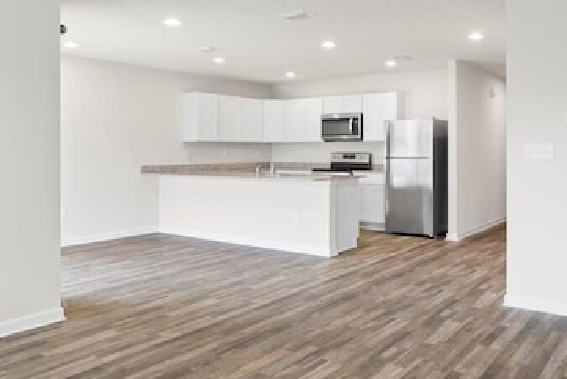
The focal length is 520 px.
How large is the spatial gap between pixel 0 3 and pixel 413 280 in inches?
155

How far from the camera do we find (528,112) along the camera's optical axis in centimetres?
385

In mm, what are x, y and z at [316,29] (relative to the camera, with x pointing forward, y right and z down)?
(5135, 336, -1611)

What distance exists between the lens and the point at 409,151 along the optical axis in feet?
23.7

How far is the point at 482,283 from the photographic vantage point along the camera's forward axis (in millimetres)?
4682

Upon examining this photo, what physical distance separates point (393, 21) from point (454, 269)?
2.54m

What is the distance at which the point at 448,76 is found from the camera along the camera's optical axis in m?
6.92

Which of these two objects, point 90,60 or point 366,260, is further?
point 90,60

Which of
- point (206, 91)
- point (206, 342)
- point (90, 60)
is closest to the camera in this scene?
point (206, 342)

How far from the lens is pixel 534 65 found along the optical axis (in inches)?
149

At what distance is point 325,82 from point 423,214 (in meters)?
3.08

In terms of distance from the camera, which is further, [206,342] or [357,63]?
[357,63]

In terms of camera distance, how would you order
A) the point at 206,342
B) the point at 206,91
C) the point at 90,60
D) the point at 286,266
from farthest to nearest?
1. the point at 206,91
2. the point at 90,60
3. the point at 286,266
4. the point at 206,342

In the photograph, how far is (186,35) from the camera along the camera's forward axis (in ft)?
18.1

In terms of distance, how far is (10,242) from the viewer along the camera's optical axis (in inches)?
144

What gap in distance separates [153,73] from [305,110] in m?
2.51

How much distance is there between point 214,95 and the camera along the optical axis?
8162mm

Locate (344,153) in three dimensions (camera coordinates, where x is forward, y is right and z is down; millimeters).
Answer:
(8683, 1038, -614)

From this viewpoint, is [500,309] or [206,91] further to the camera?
[206,91]

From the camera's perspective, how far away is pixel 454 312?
391cm

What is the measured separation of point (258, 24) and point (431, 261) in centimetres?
308

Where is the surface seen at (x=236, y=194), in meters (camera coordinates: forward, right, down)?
(6.85, -0.59, 0.05)

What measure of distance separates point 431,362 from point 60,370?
81.7 inches
